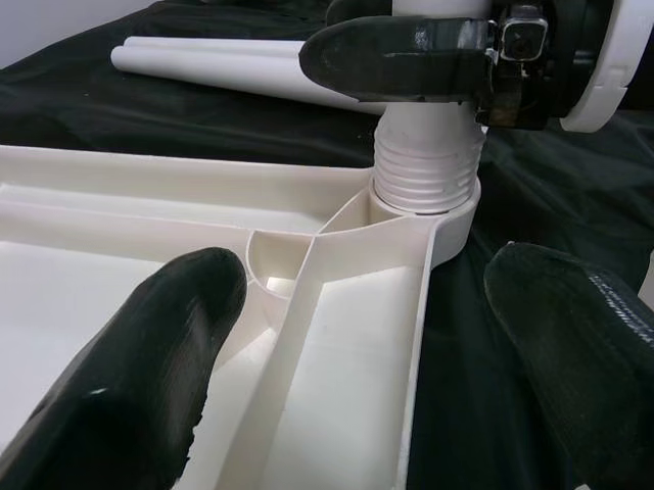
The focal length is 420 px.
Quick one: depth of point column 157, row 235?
235 millimetres
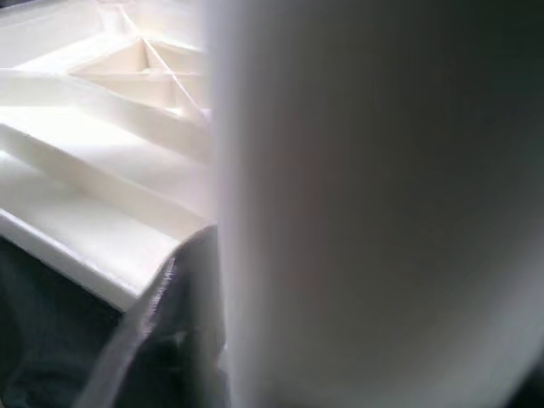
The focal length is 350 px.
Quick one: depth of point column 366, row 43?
49 millimetres
